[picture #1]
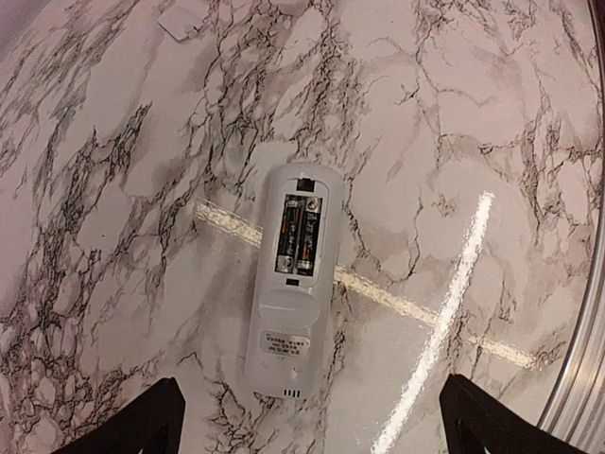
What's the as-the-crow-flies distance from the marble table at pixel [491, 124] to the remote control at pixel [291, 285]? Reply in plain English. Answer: Close to 194 mm.
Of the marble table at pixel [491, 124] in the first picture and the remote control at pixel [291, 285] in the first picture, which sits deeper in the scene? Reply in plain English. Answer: The marble table, by depth.
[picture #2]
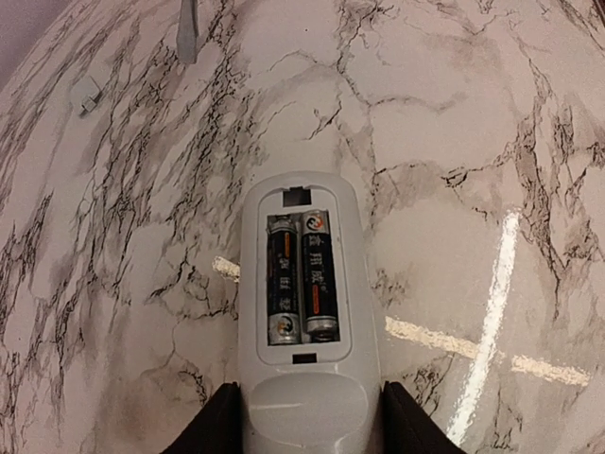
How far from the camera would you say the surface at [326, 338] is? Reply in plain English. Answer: It's roughly 89 mm from the lens.
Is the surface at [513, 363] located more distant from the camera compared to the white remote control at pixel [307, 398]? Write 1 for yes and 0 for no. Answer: 1
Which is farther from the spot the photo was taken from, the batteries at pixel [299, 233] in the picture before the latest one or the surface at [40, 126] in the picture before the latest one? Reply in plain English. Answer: The surface at [40, 126] in the picture before the latest one sits farther back.
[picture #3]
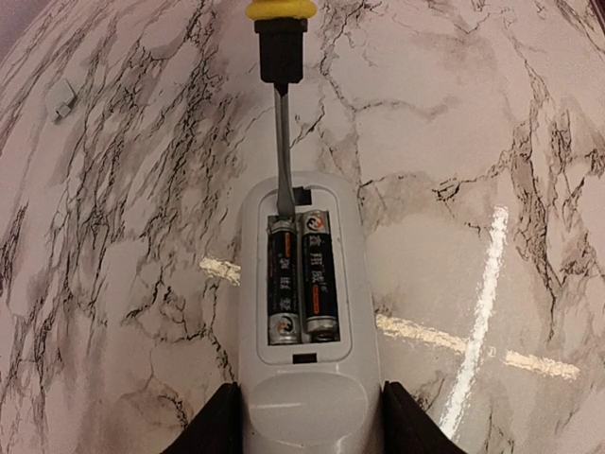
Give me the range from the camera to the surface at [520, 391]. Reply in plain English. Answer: The camera is 101 mm from the surface at [520, 391].
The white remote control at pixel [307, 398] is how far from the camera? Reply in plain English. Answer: Close to 80 mm.
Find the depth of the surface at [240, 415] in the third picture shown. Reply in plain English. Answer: About 84 mm from the camera.
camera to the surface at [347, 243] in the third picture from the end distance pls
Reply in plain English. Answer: Close to 199 mm.
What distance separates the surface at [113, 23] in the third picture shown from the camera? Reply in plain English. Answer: Around 215 mm.
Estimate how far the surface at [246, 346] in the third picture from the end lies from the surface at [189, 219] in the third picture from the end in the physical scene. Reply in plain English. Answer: It comes to 92 mm.
